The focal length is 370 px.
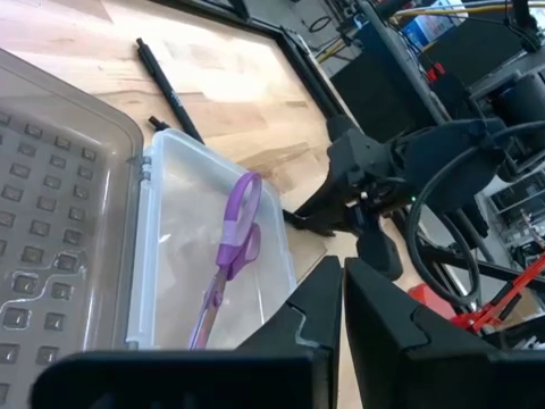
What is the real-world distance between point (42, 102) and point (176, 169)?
0.101 metres

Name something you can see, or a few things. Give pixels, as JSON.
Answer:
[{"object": "purple-handled scissors", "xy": [231, 245]}]

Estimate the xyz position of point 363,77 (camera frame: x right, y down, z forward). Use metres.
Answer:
(0.265, -0.366, 1.043)

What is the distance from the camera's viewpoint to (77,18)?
0.333 meters

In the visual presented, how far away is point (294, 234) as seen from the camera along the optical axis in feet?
1.356

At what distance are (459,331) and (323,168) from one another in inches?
20.36

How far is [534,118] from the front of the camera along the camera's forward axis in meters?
0.292

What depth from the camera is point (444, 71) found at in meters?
1.170

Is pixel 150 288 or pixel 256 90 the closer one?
pixel 150 288

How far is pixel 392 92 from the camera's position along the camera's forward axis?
99.0cm

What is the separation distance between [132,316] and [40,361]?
45 mm

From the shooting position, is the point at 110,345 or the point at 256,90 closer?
the point at 110,345

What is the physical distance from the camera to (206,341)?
0.255 m

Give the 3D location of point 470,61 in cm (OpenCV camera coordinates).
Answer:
(64.1, -46.2, 113.1)

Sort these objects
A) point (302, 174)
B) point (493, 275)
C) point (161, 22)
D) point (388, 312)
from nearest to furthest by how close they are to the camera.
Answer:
point (388, 312) → point (161, 22) → point (302, 174) → point (493, 275)

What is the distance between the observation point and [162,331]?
238 mm

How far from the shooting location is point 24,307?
0.636 feet

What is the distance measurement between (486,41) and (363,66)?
44.1cm
